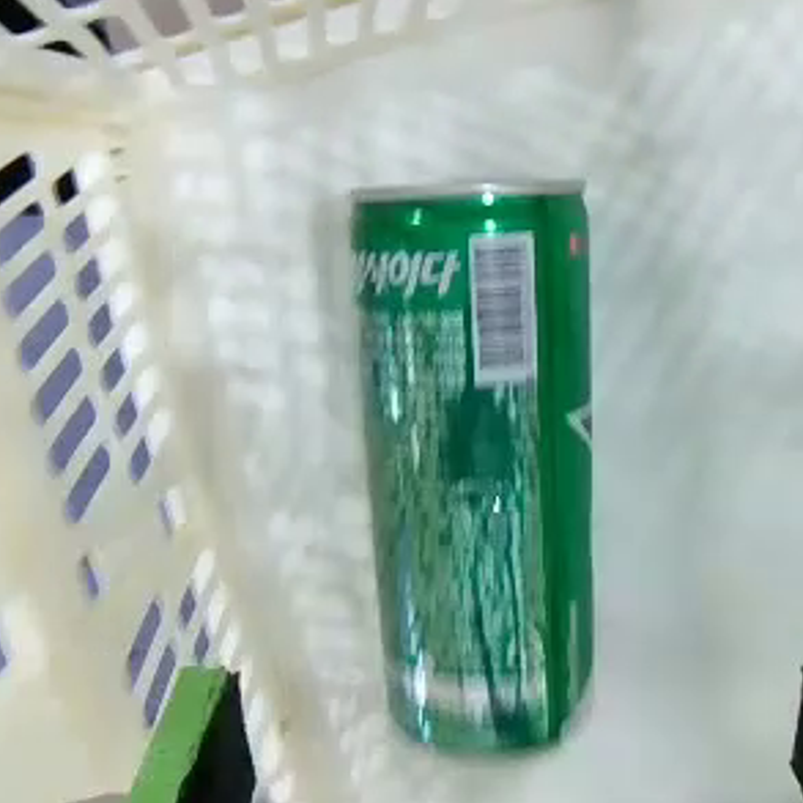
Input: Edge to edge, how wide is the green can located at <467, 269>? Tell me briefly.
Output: roughly 4.7 centimetres
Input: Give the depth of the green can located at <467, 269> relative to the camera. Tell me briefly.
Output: The camera is 18.9 centimetres from the green can located at <467, 269>.
